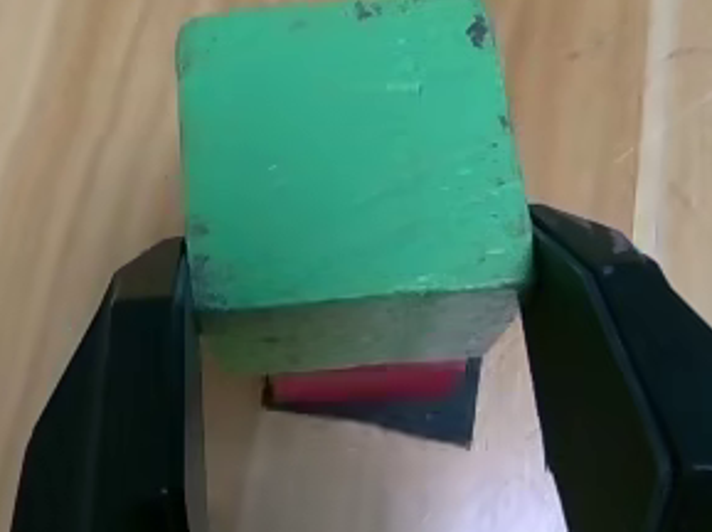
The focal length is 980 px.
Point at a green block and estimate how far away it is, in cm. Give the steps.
Position in the image: (358, 215)
Edges: (185, 200), (519, 167)
Size in the image = sqrt((519 - 185)**2 + (200 - 167)**2) = 336 px
Physical size ~ 4.1 cm
Depth = focal length * physical size / size in the image = 980 * 4.1 / 336 = 12.0 cm
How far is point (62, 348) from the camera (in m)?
0.242
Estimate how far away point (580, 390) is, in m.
0.100
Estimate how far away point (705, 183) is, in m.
0.243
